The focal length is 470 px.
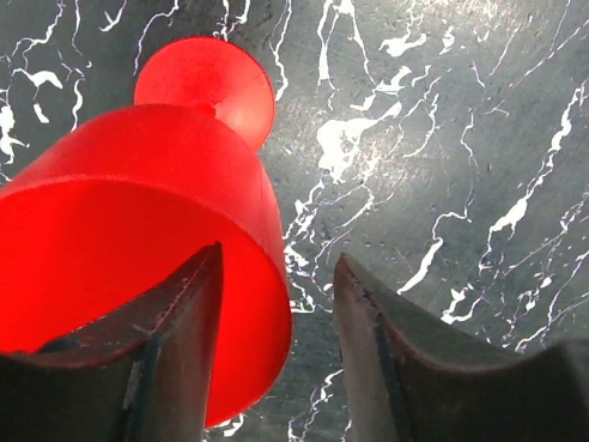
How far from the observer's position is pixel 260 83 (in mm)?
242

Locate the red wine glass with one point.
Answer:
(123, 209)

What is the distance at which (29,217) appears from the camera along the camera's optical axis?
12.8 centimetres

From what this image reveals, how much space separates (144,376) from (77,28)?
211 mm

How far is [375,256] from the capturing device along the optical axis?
312mm

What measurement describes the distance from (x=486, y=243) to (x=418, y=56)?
13.6 cm

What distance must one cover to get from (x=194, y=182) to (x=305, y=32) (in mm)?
160

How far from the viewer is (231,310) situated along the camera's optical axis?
0.500 feet

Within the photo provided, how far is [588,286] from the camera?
1.106ft

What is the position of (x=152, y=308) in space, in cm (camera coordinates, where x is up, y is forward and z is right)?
(-1.8, 9.5, -2.9)

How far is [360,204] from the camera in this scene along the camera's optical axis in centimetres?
28.9

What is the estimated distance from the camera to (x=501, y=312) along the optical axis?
346mm

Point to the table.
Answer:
[483,149]

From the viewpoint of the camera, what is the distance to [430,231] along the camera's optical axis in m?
0.30

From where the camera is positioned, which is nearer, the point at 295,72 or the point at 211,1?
the point at 211,1

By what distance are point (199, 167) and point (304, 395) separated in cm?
31.9

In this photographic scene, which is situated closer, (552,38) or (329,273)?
(552,38)

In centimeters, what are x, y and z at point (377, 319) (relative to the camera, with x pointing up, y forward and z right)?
(-1.9, 9.0, 1.6)
